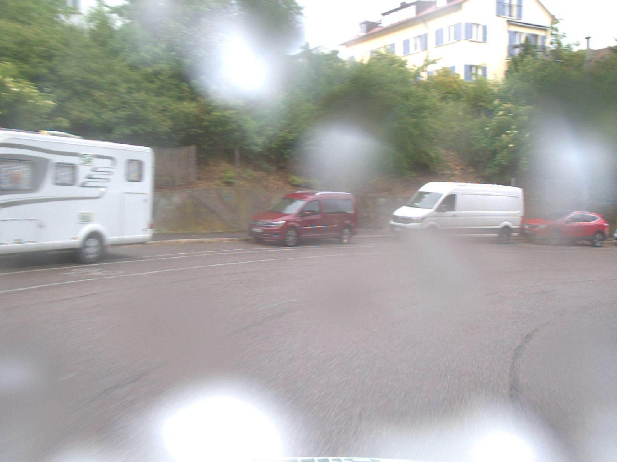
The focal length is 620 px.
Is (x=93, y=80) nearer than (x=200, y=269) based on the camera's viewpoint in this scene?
No

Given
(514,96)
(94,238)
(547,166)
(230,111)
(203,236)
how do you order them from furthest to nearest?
(514,96) → (547,166) → (230,111) → (203,236) → (94,238)

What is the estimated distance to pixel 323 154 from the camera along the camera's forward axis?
30015 mm

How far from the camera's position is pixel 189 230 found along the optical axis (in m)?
23.7

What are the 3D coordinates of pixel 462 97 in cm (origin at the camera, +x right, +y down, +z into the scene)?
(973, -804, 3941)

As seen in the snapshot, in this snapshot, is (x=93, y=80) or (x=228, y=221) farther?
(x=228, y=221)

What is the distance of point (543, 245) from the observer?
2854cm

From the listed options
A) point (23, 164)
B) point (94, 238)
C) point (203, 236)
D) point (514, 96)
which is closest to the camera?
point (23, 164)

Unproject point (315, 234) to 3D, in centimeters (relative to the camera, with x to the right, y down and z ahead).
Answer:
(24, 11, 2256)

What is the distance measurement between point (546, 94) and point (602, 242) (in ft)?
33.8

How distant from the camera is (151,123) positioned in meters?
22.7

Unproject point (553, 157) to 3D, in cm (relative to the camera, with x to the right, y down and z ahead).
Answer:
(1322, -378, 3385)

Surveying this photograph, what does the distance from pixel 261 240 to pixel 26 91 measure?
9.12 metres

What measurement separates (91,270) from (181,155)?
11109mm

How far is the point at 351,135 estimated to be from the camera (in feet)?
99.7

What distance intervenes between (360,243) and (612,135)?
19.9 m

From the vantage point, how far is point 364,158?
1301 inches

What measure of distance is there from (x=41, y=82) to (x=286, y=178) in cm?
1114

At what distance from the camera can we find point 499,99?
3749 cm

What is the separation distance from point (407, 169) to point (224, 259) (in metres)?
18.5

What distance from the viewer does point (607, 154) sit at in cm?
3693

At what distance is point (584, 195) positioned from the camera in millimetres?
35247

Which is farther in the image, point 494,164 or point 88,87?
point 494,164
